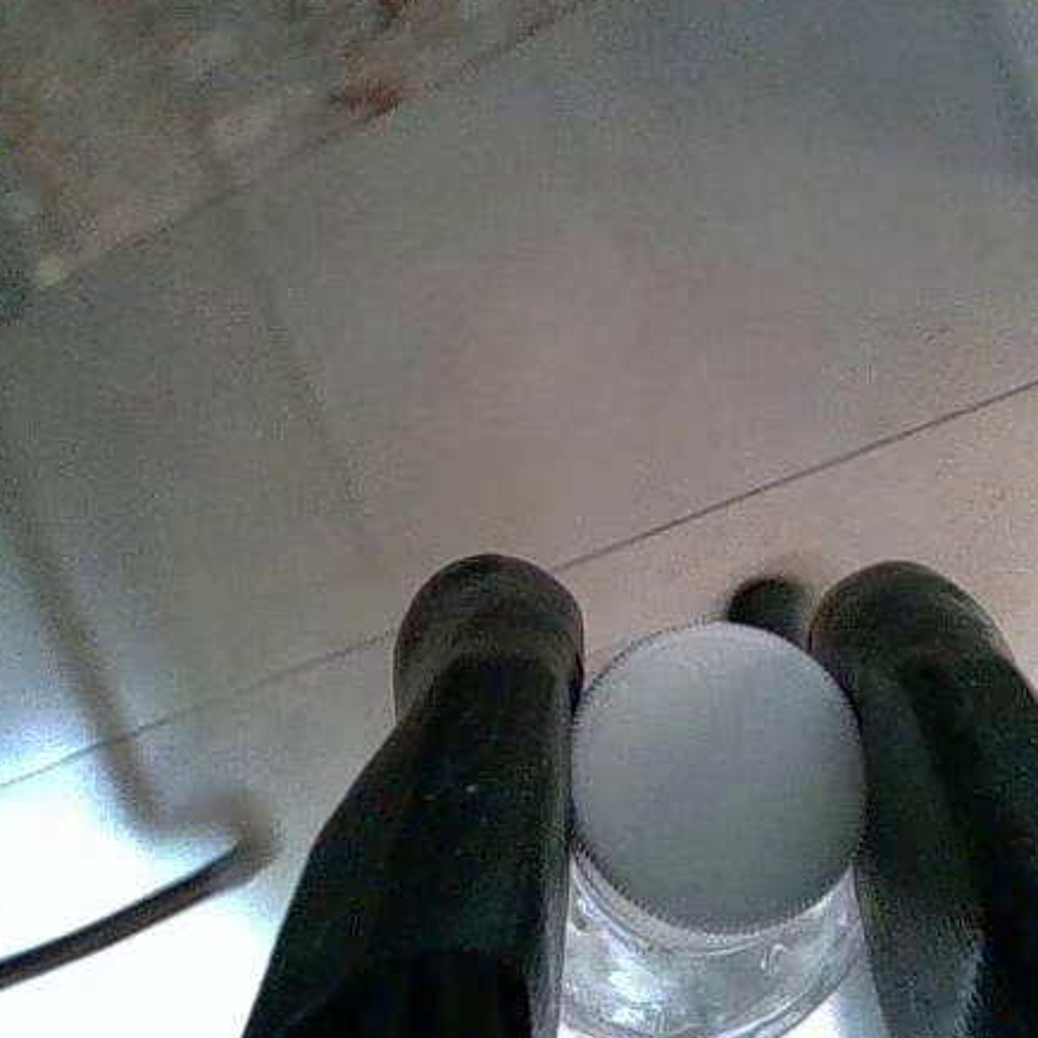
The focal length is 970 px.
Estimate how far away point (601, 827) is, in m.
0.081
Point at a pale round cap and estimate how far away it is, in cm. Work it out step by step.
Location: (717, 758)
Edge pixels: (717, 624), (717, 932)
Size in pixels = 932 − 624 = 308 px
Actual size ≈ 2.6 cm
Distance = focal length × actual size / size in pixels = 970 × 2.6 / 308 = 8.2 cm
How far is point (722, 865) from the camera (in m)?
0.079
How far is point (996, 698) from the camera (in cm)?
7.2
